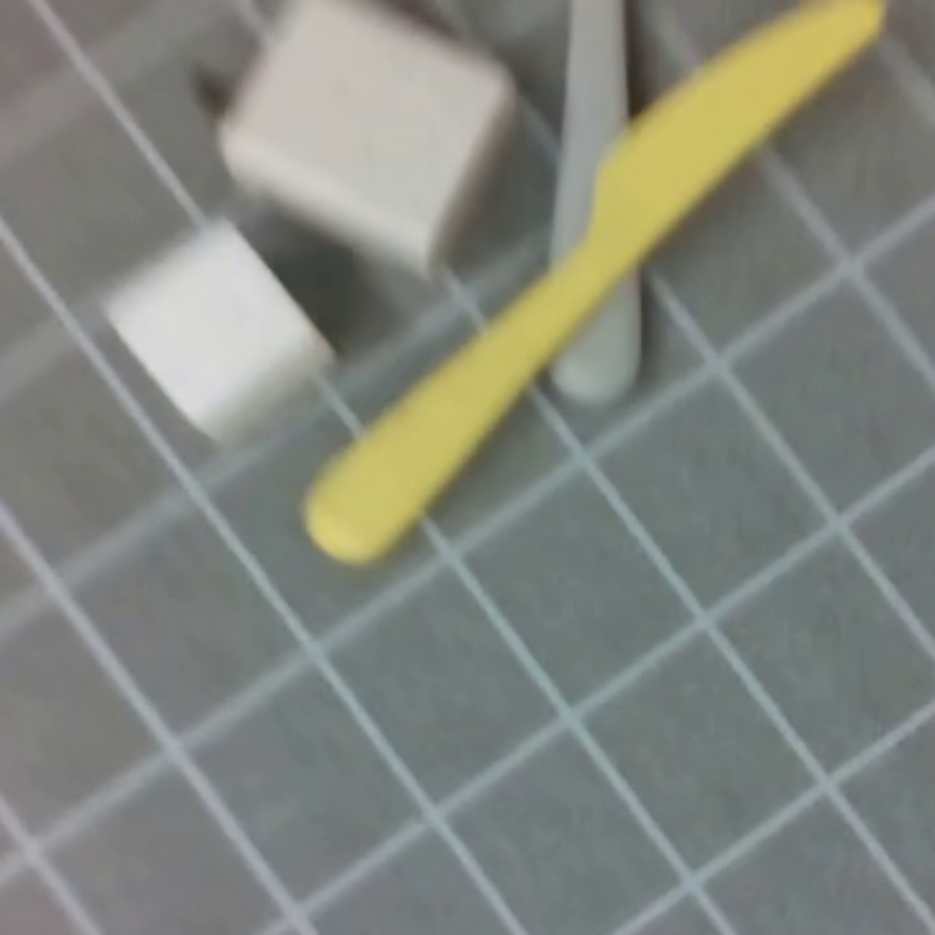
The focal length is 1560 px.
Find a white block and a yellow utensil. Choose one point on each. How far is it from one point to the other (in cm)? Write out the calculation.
White block: pixel (367, 122), depth ≈ 34.4 cm
Yellow utensil: pixel (372, 490), depth ≈ 36.3 cm
Offset in the image plane ≈ 7.9 cm
Depth offset = 36.3 - 34.4 = 1.9 cm
Straight-line distance = √(offset in the image plane² + depth offset²) = √(7.9² + 1.9²) = 8.1 cm
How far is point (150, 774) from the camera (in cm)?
36.9
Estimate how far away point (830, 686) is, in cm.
37.5
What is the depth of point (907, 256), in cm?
38.3
